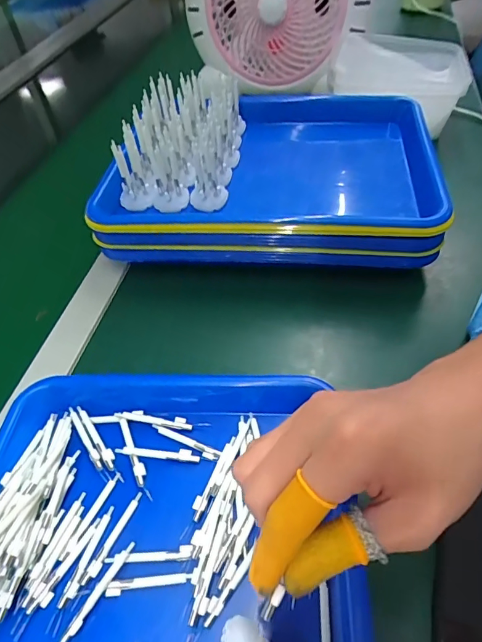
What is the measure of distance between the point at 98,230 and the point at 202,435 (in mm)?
213

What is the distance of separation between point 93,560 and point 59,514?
0.039 metres

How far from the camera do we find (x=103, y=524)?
28.1 centimetres

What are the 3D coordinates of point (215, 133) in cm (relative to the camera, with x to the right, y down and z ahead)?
(-2.4, -17.9, 41.3)

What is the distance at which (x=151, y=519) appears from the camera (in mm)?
280

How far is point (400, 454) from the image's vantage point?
0.181 meters

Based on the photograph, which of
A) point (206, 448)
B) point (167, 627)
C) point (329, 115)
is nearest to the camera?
point (167, 627)

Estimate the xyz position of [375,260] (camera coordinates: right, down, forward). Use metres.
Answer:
(0.120, -0.054, 0.385)

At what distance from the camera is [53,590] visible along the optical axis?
258mm

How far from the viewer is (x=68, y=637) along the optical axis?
0.240 meters

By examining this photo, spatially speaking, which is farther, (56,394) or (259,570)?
(56,394)

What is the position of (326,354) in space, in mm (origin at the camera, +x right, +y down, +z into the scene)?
(72, 28, 363)

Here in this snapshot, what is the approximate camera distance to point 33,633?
0.801 ft

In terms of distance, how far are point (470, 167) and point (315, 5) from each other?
1.059 feet

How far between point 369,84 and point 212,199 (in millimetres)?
237

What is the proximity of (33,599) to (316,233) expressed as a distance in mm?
325

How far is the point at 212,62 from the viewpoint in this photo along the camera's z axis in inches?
23.28

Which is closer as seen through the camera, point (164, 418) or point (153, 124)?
point (164, 418)

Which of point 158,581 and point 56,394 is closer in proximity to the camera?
point 158,581

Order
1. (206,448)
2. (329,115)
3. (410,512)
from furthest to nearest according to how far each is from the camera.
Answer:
(329,115)
(206,448)
(410,512)

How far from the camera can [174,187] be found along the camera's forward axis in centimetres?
42.2

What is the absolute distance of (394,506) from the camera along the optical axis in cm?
18.9

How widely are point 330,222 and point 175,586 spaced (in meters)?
0.285
